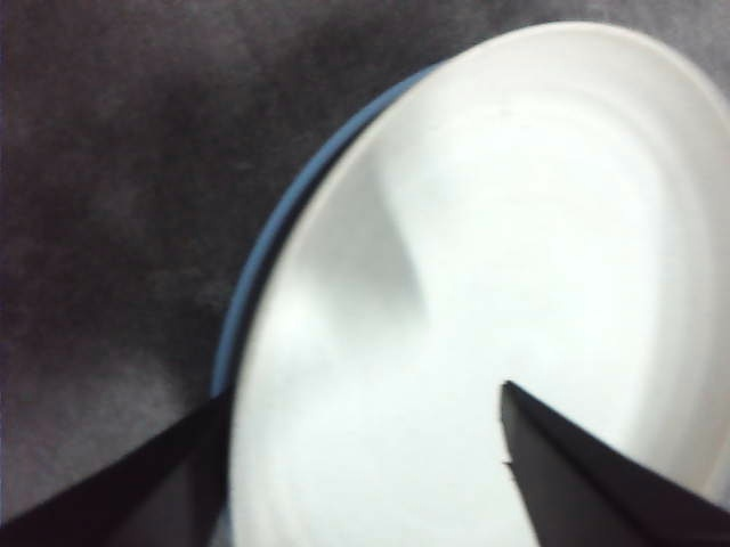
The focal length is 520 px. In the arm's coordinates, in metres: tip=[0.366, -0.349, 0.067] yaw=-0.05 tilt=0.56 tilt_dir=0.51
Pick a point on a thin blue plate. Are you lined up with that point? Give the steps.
Thin blue plate: pixel (256, 262)
Going straight down, the gripper lands at: (326, 369)
Gap right in the picture ≈ -0.020 m
Gap up in the picture ≈ 0.032 m
Picture right, in the arm's axes = (cos(yaw), sin(yaw)) = (cos(-0.05), sin(-0.05)) = (0.999, -0.050)
Picture up, in the arm's axes = (-sin(yaw), cos(yaw)) = (0.050, 0.999)
Move = gap right × picture right + gap up × picture up = -0.020 × (0.999, -0.050) + 0.032 × (0.050, 0.999) = (-0.018, 0.033) m
Goal = tip + move = (0.366, -0.349) + (-0.018, 0.033) = (0.348, -0.316) m
Length of the move = √((-0.018)² + 0.033²) = 0.038 m
Lined up (within 0.02 m)? 0.038 ≥ 0.02, so no
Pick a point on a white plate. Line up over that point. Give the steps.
White plate: pixel (513, 228)
Going straight down, the gripper lands at: (326, 369)
Gap right in the picture ≈ 0.071 m
Gap up in the picture ≈ 0.042 m
Picture right, in the arm's axes = (cos(yaw), sin(yaw)) = (cos(-0.05), sin(-0.05)) = (0.999, -0.050)
Picture up, in the arm's axes = (-sin(yaw), cos(yaw)) = (0.050, 0.999)
Move = gap right × picture right + gap up × picture up = 0.071 × (0.999, -0.050) + 0.042 × (0.050, 0.999) = (0.073, 0.038) m
Goal = tip + move = (0.366, -0.349) + (0.073, 0.038) = (0.439, -0.311) m
Length of the move = √(0.073² + 0.038²) = 0.082 m
Lined up before moving (within 0.02 m)? 0.082 ≥ 0.02, so no
